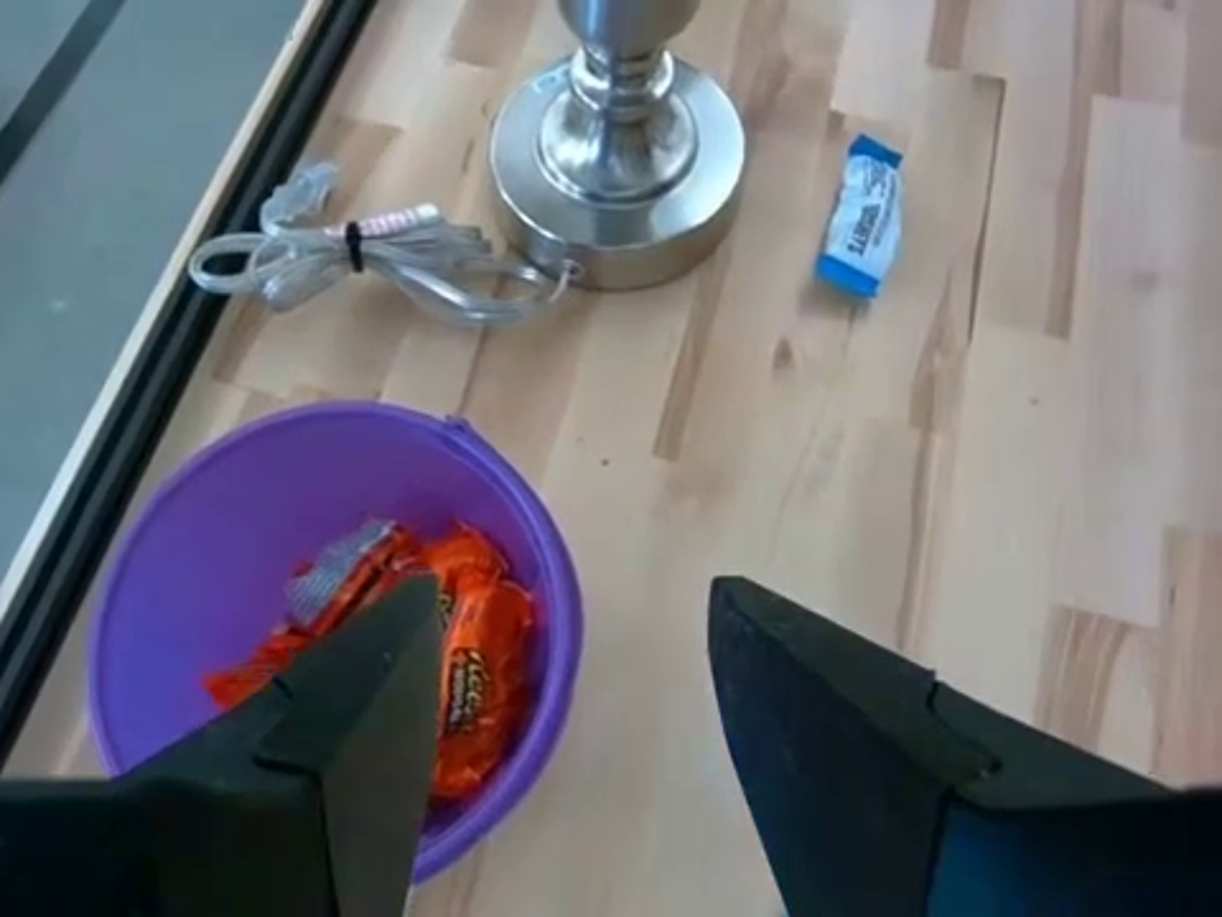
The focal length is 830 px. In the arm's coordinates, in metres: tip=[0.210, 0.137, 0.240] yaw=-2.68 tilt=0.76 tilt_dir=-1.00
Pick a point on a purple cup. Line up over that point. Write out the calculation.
Purple cup: pixel (194, 587)
Going straight down, the gripper lands at: (593, 749)
Gap right in the picture ≈ -0.136 m
Gap up in the picture ≈ 0.050 m
Picture right, in the arm's axes = (cos(yaw), sin(yaw)) = (cos(-2.68), sin(-2.68)) = (-0.895, -0.445)
Picture up, in the arm's axes = (-sin(yaw), cos(yaw)) = (0.445, -0.895)
Move = gap right × picture right + gap up × picture up = -0.136 × (-0.895, -0.445) + 0.050 × (0.445, -0.895) = (0.144, 0.016) m
Goal = tip + move = (0.210, 0.137) + (0.144, 0.016) = (0.354, 0.153) m
Length of the move = √(0.144² + 0.016²) = 0.145 m
Lined up before the move (within 0.02 m)? 0.145 ≥ 0.02, so no
